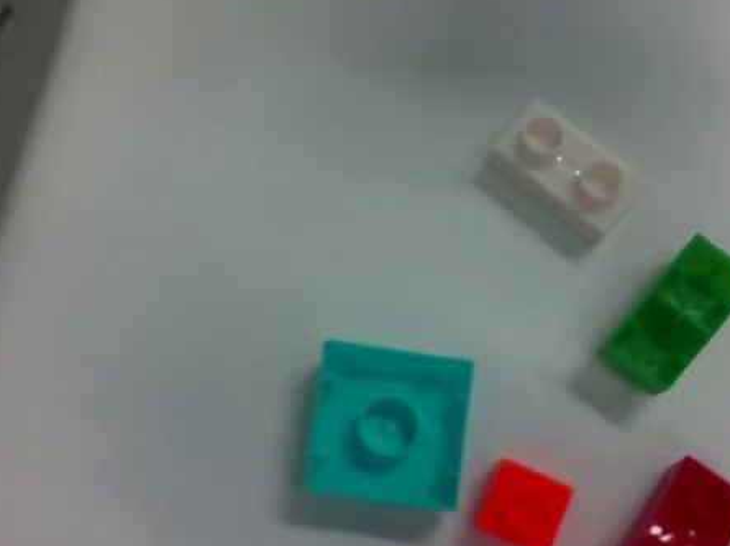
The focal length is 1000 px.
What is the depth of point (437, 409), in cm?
20.9
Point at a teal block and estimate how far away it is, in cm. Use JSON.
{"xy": [386, 443], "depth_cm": 20.8}
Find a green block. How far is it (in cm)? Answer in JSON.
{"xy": [688, 304], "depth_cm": 21.2}
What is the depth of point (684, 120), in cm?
22.9
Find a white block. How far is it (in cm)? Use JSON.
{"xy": [547, 154], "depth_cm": 21.9}
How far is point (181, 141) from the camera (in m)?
0.232
